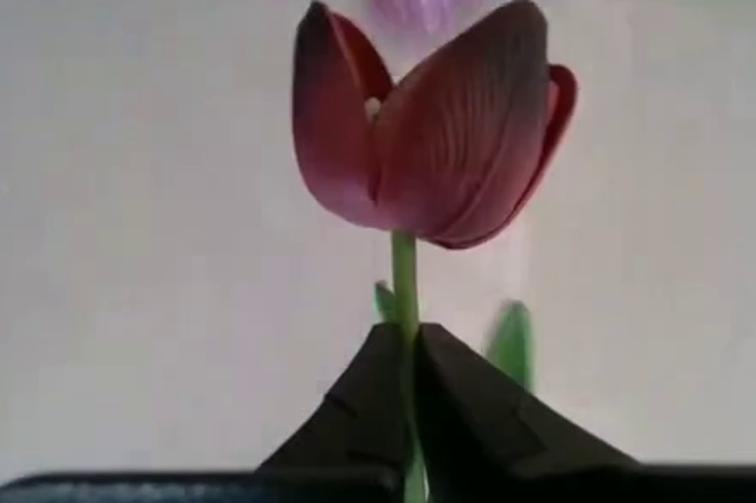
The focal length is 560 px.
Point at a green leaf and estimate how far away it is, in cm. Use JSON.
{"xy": [511, 339], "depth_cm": 26.2}
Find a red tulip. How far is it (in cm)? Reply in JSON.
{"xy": [426, 166], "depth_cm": 9.9}
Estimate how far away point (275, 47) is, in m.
0.331
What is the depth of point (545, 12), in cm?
35.2
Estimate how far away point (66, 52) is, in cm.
32.4
